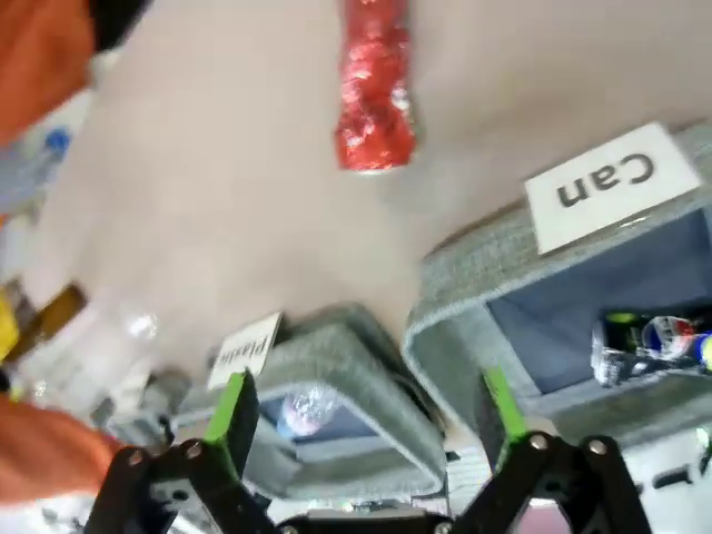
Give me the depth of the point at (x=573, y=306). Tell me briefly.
0.301 meters from the camera.

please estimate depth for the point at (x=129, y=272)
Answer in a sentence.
Its depth is about 0.496 meters.

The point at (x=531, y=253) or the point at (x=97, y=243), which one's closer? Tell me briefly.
The point at (x=531, y=253), it seems.

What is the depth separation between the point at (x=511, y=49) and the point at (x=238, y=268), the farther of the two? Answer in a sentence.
Depth difference is 0.194 meters.

